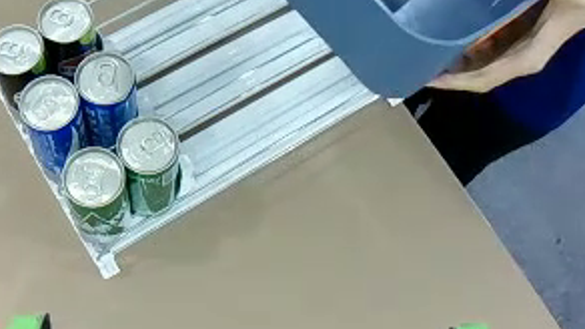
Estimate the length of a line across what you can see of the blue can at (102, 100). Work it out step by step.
Actual size ≈ 4.6 cm
Opposite edges: (82, 106), (135, 93)
Size in pixels = √((135 - 82)² + (106 - 93)²) = 55 px
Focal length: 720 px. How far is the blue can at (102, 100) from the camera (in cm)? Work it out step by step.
Depth = focal length · actual size / size in pixels = 720 · 4.6 / 55 = 60.2 cm
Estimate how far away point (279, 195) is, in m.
0.730
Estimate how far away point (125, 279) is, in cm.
68.3
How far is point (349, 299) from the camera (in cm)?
69.4
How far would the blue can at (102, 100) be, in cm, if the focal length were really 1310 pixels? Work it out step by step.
Depth = focal length · actual size / size in pixels = 1310 · 4.6 / 55 = 109.6 cm
